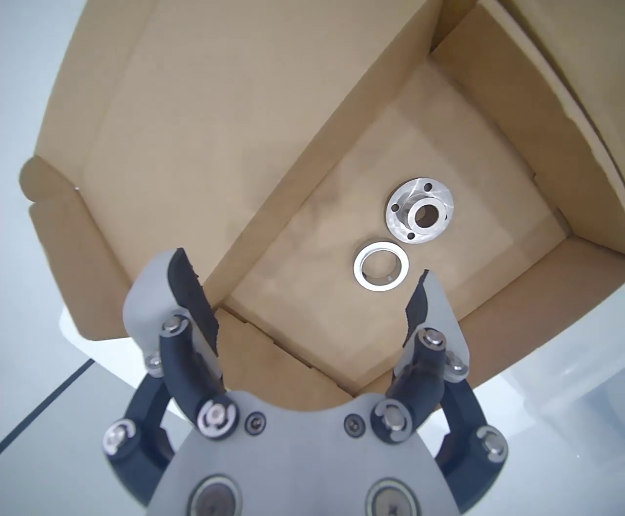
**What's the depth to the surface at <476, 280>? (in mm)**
~221 mm

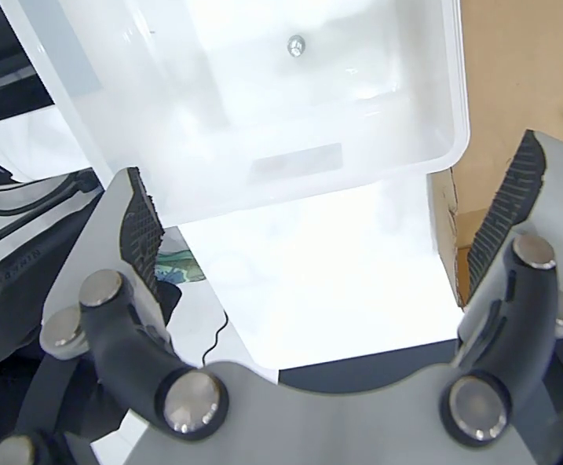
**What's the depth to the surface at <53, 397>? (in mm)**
~84 mm

